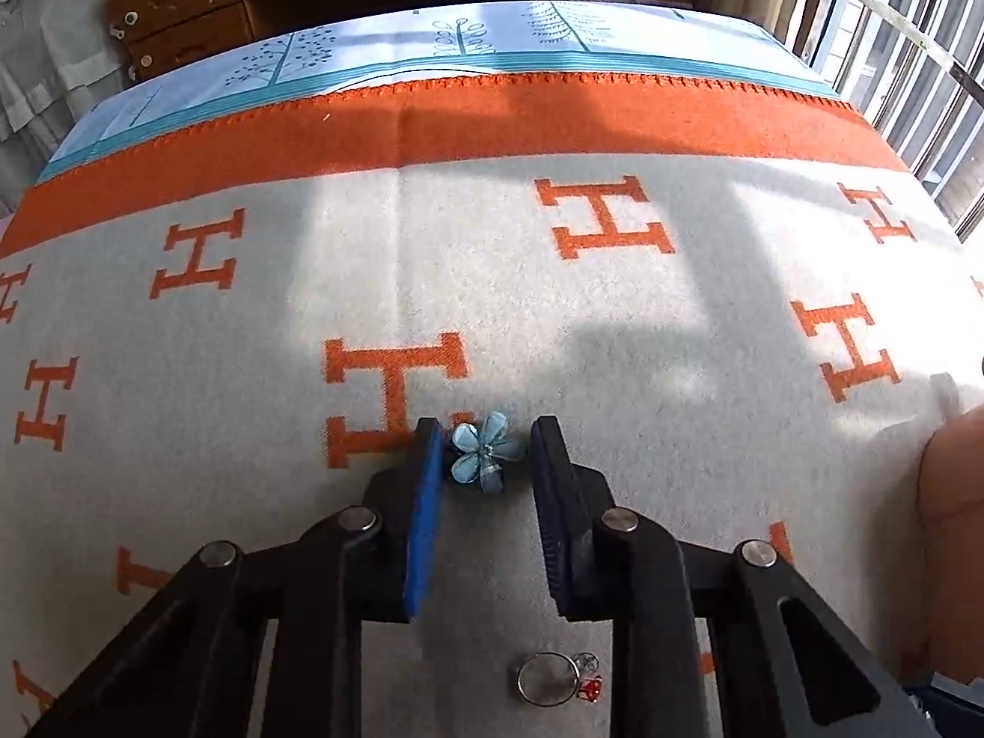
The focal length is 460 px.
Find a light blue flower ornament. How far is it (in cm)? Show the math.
Pixel: (483, 450)
Edge pixels: (472, 482), (498, 412)
Size in pixels = √((498 - 472)² + (482 - 412)²) = 75 px
True size ≈ 2.0 cm
Distance = focal length × true size / size in pixels = 460 × 2.0 / 75 = 12.3 cm
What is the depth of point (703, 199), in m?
0.180
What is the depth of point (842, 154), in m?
0.205
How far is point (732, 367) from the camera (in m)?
0.138
